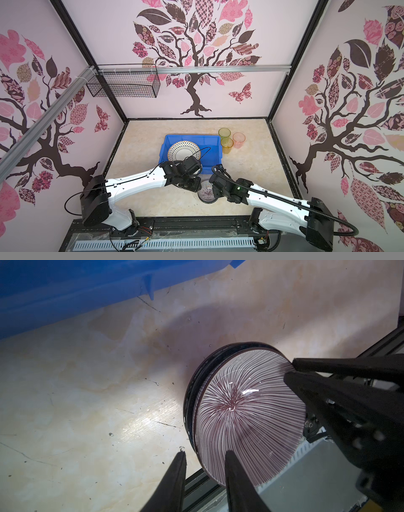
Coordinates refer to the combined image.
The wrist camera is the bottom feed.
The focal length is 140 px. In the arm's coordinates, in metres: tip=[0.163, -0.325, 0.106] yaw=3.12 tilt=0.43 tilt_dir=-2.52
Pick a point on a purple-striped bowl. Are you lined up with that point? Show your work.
Purple-striped bowl: pixel (246, 413)
Going straight down, the gripper lands at: (192, 442)
Error right in the image: about 0.075 m
Error up in the image: about 0.000 m
Image right, in the arm's axes = (cos(yaw), sin(yaw)) = (cos(3.12), sin(3.12)) = (-1.000, 0.022)
Image up, in the arm's axes = (-sin(yaw), cos(yaw)) = (-0.022, -1.000)
Move = error right * image right + error up * image up = 0.075 * (-1.000, 0.022) + 0.000 * (-0.022, -1.000) = (-0.075, 0.002) m
New position = tip + move = (0.163, -0.325) + (-0.075, 0.002) = (0.088, -0.323) m
Distance to move = sqrt((-0.075)^2 + 0.002^2) = 0.075 m
Lined up (within 0.02 m)? 0.075 >= 0.02, so no
